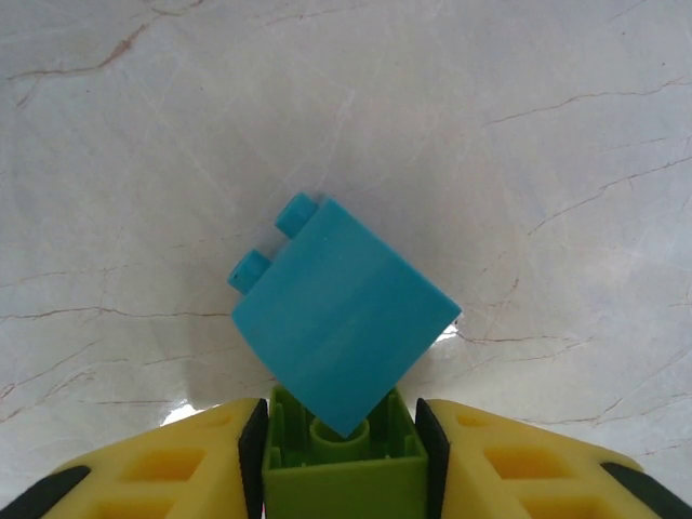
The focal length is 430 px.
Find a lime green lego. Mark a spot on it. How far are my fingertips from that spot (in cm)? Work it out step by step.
Where the fingertips would meet: at (343, 421), depth ≈ 9.3 cm
Lime green lego: at (344, 489), depth ≈ 7.5 cm
Ahead = object depth - fingertip depth = 7.5 - 9.3 = -1.8 cm
Right of the fingertips ≈ 0.0 cm
Down from the fingertips ≈ 0.6 cm
Total distance = √(ahead² + right² + down²) = √((-1.8)² + 0.0² + 0.6²) = 1.9 cm
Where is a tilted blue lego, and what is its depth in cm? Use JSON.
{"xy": [341, 324], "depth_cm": 7.5}
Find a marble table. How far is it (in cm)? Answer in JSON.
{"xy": [541, 162], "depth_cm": 10.2}
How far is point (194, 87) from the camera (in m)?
0.089
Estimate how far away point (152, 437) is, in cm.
7.0
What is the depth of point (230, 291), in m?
0.100
